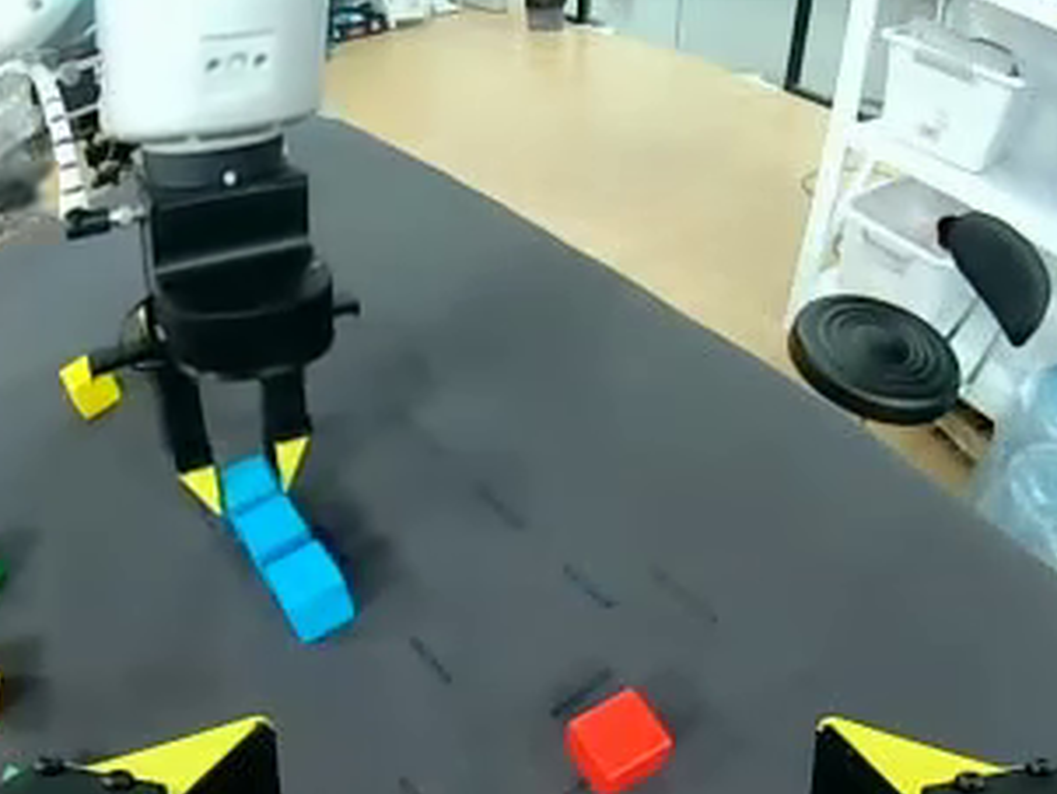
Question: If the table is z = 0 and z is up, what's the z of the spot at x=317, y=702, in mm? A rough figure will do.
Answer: approximately 0 mm

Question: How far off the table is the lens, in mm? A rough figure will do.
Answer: approximately 303 mm

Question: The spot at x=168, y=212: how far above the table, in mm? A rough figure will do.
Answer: approximately 190 mm

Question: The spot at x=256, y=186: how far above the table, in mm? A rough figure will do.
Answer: approximately 189 mm

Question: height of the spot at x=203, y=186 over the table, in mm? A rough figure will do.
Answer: approximately 193 mm

